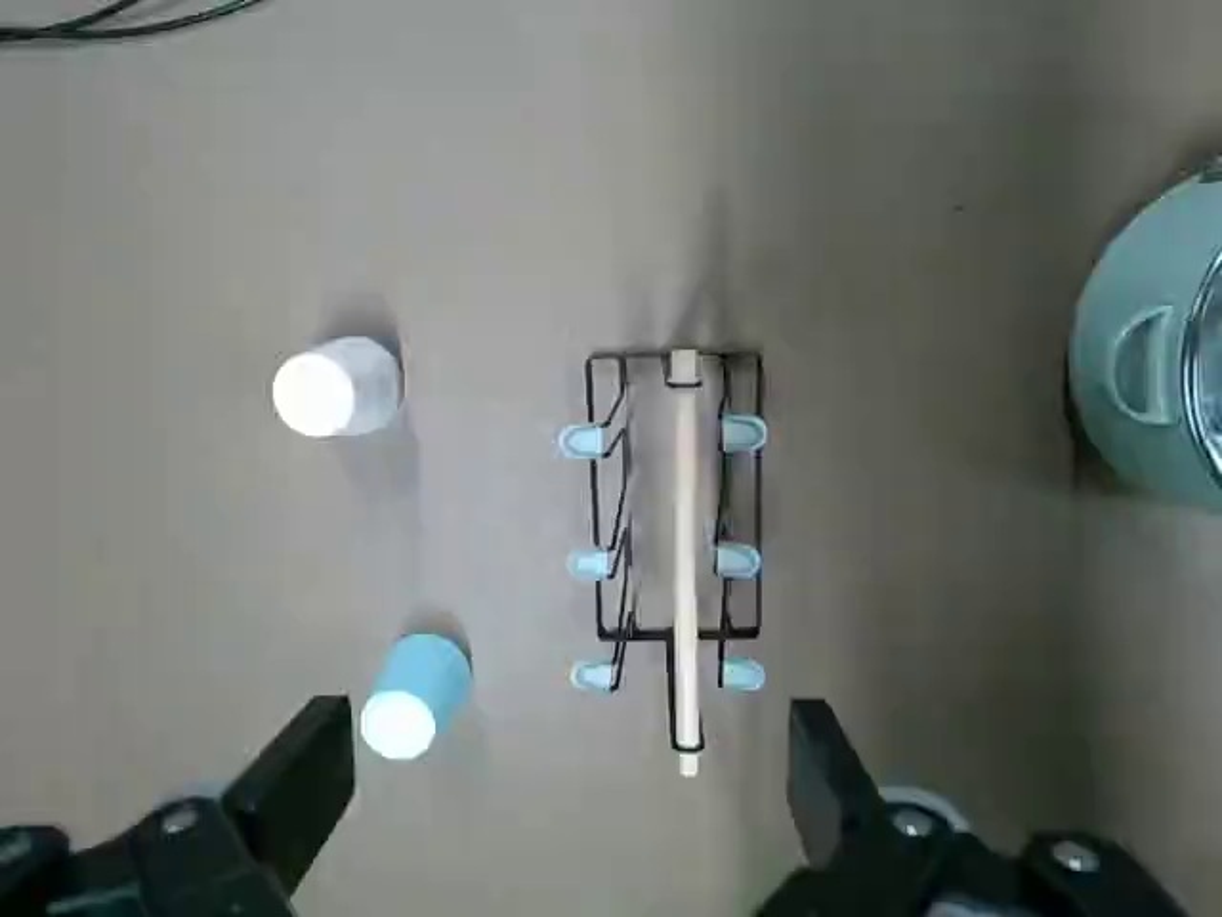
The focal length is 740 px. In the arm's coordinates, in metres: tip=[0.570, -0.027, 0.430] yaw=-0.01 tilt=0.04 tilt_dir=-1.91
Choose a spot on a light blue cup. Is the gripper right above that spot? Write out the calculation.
Light blue cup: pixel (422, 688)
Going straight down, the gripper lands at: (619, 445)
Gap right in the image ≈ -0.142 m
Gap up in the image ≈ -0.170 m
Image right, in the arm's axes = (cos(yaw), sin(yaw)) = (cos(-0.01), sin(-0.01)) = (1.000, -0.010)
Image up, in the arm's axes = (-sin(yaw), cos(yaw)) = (0.010, 1.000)
Move = gap right · image right + gap up · image up = -0.142 · (1.000, -0.010) + (-0.170) · (0.010, 1.000) = (-0.144, -0.169) m
Target = tip + move = (0.570, -0.027) + (-0.144, -0.169) = (0.426, -0.196) m
Length of the move = √((-0.144)² + (-0.169)²) = 0.222 m
Lined up (within 0.02 m)? 0.222 ≥ 0.02, so no
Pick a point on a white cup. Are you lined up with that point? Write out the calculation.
White cup: pixel (337, 390)
Going straight down, the gripper lands at: (619, 445)
Gap right in the image ≈ -0.187 m
Gap up in the image ≈ 0.048 m
Image right, in the arm's axes = (cos(yaw), sin(yaw)) = (cos(-0.01), sin(-0.01)) = (1.000, -0.010)
Image up, in the arm's axes = (-sin(yaw), cos(yaw)) = (0.010, 1.000)
Move = gap right · image right + gap up · image up = -0.187 · (1.000, -0.010) + 0.048 · (0.010, 1.000) = (-0.187, 0.050) m
Target = tip + move = (0.570, -0.027) + (-0.187, 0.050) = (0.383, 0.023) m
Length of the move = √((-0.187)² + 0.050²) = 0.194 m
Lined up (within 0.02 m)? 0.194 ≥ 0.02, so no
